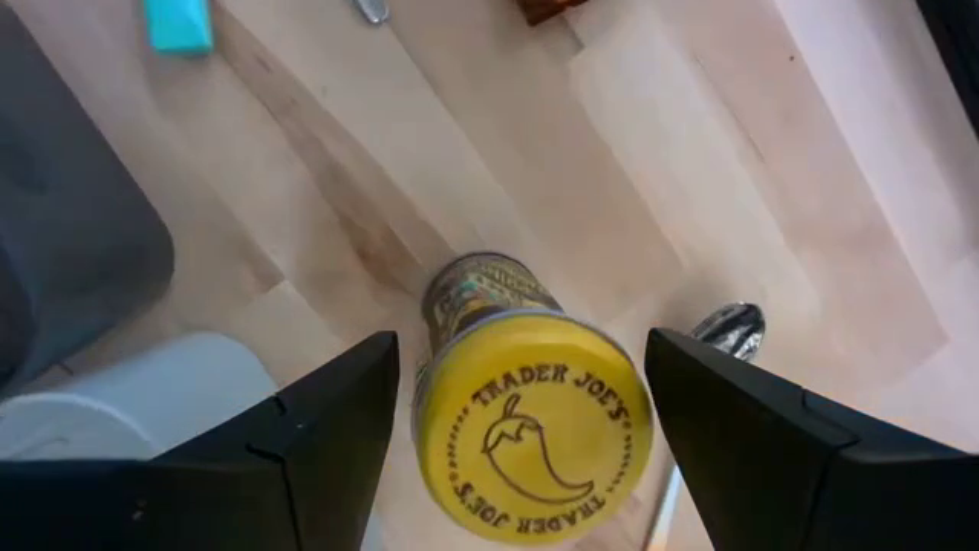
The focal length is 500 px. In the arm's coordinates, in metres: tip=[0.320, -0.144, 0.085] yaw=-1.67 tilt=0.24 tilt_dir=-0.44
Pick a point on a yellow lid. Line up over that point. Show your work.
Yellow lid: pixel (526, 432)
Going straight down, the gripper lands at: (534, 355)
Error right in the image ≈ -0.004 m
Error up in the image ≈ -0.010 m
Image right, in the arm's axes = (cos(yaw), sin(yaw)) = (cos(-1.67), sin(-1.67)) = (-0.099, -0.995)
Image up, in the arm's axes = (-sin(yaw), cos(yaw)) = (0.995, -0.099)
Move = error right · image right + error up · image up = -0.004 · (-0.099, -0.995) + (-0.010) · (0.995, -0.099) = (-0.010, 0.005) m
Goal = tip + move = (0.320, -0.144) + (-0.010, 0.005) = (0.310, -0.139) m
Distance to move = √((-0.010)² + 0.005²) = 0.011 m
Already lined up (within 0.02 m)? 0.011 < 0.02, so yes
